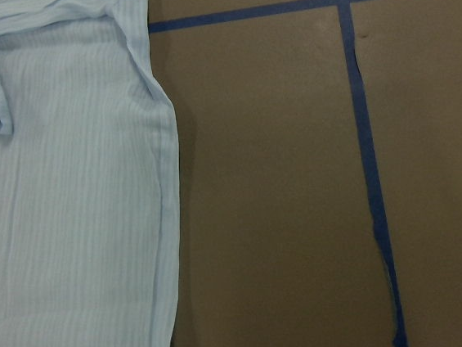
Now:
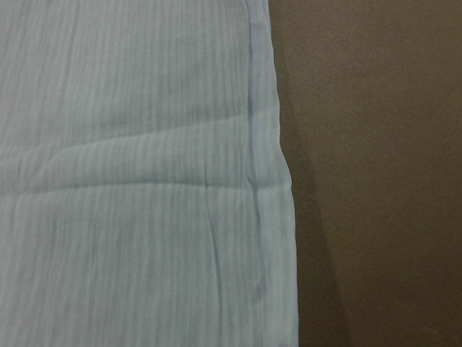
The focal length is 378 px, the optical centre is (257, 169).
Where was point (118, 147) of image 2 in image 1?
[49, 324]
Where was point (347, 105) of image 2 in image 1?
[234, 300]
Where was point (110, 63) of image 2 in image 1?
[45, 233]
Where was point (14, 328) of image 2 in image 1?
out of view
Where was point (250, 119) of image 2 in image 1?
[153, 308]
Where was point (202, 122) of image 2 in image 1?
[115, 305]
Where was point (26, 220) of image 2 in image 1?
out of view
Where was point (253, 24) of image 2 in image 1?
[165, 206]
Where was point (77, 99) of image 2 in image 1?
[17, 269]
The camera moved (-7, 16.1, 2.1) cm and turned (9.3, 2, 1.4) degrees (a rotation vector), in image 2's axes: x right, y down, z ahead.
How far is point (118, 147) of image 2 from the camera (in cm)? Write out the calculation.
In image 1: (49, 324)
Lens distortion: small
Without the rotation = (49, 324) rotated by (-9.3, -2, -1.4) degrees = (17, 412)
Parallax in y = 412 - 147 = 265 px
Pixels from centre = 412 - 169 = 243 px
Depth = (focal length · move down - pixels from centre · move ahead) / parallax = (378 · 16.1 - 243 · 2.1) / 265 = (6085.8 - 510.3) / 265 = 5575.5 / 265 = 21.0 cm
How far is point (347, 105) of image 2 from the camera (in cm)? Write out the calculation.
In image 1: (234, 300)
Lens distortion: small
Without the rotation = (234, 300) rotated by (-9.3, -2, -1.4) degrees = (223, 375)
Parallax in y = 375 - 105 = 270 px
Pixels from centre = 375 - 169 = 206 px
Depth = (focal length · move down - pixels from centre · move ahead) / parallax = (378 · 16.1 - 206 · 2.1) / 270 = (6085.8 - 432.6) / 270 = 5653.2 / 270 = 20.9 cm
